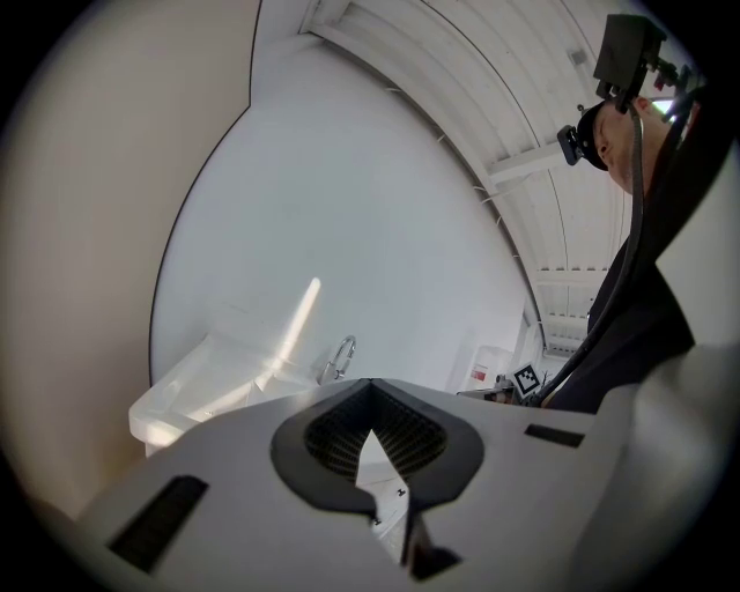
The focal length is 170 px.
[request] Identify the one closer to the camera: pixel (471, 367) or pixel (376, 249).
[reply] pixel (376, 249)
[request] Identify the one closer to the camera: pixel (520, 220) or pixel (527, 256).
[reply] pixel (520, 220)
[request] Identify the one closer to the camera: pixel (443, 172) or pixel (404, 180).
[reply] pixel (404, 180)
